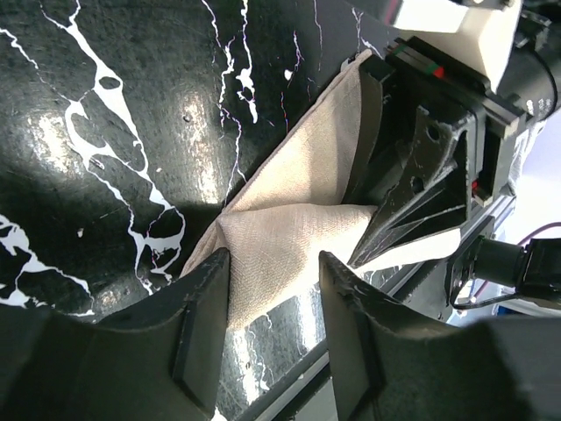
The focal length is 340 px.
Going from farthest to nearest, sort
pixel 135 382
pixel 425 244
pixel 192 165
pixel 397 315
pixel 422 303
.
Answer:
pixel 422 303 → pixel 425 244 → pixel 192 165 → pixel 397 315 → pixel 135 382

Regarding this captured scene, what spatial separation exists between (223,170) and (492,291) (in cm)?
58.5

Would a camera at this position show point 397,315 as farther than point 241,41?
No

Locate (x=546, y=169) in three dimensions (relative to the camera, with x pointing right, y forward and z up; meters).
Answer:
(0.528, 0.673, 0.088)

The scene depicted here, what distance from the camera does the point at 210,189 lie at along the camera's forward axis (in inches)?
6.60

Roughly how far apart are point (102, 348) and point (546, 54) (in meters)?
0.212

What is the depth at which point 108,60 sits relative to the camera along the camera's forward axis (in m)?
0.124

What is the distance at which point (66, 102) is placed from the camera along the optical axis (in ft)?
0.385

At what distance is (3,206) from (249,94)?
11.4cm

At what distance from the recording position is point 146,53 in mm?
134

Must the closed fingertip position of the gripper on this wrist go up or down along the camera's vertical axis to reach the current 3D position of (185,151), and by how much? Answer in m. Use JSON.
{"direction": "up", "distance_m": 0.047}

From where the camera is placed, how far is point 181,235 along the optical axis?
0.525 feet

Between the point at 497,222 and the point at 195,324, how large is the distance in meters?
0.693

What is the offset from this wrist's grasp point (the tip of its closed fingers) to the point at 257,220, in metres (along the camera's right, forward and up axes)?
(-0.011, 0.026, 0.016)

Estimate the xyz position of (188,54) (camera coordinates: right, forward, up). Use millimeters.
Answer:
(-40, 146, 68)

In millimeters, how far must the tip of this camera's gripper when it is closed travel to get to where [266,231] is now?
26

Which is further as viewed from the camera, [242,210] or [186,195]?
[242,210]

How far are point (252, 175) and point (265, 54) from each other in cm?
6.3

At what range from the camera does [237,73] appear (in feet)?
0.544

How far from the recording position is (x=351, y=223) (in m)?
0.198

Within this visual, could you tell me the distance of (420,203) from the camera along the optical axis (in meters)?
0.195

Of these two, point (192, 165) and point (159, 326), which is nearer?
point (159, 326)

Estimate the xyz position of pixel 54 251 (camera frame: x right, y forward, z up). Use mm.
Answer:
(-83, 123, -14)

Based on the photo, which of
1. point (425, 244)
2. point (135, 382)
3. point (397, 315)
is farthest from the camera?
point (425, 244)

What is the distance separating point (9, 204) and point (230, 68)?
10.6 centimetres

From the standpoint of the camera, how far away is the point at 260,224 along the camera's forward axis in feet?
0.572

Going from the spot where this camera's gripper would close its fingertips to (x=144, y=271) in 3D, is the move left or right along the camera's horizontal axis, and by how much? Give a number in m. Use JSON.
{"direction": "left", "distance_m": 0.059}
